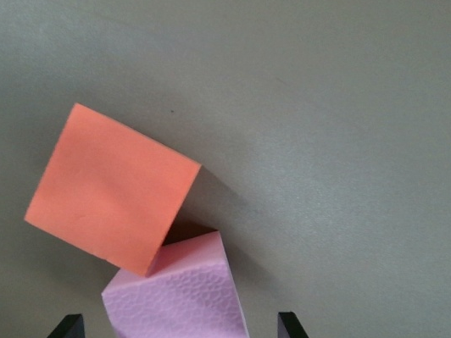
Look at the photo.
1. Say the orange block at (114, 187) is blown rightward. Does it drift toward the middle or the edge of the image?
the middle
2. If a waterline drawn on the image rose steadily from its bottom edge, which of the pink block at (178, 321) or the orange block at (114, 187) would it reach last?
the orange block
